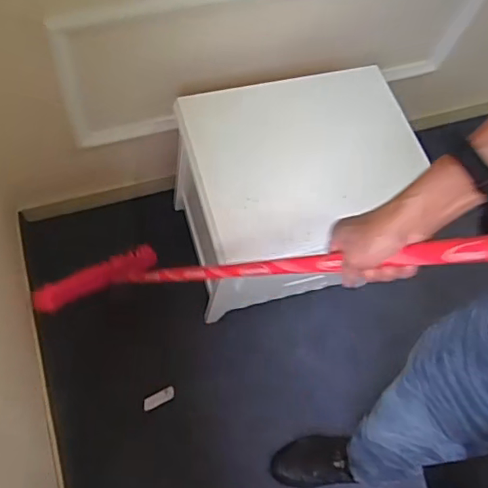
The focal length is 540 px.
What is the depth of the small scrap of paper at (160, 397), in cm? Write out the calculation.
Endpoints: (143, 407), (174, 391)
True size ≈ 8.7 cm
Apparent size = √((174 − 143)² + (407 − 391)²) = 35 px
Distance = focal length × true size / apparent size = 540 × 8.7 / 35 = 134.2 cm
